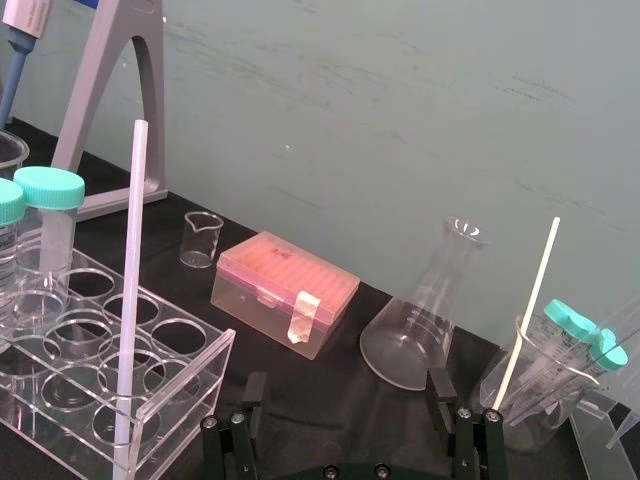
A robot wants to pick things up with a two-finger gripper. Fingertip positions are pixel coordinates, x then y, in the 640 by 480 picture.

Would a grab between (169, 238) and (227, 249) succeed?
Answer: Yes

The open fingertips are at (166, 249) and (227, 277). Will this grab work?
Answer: No

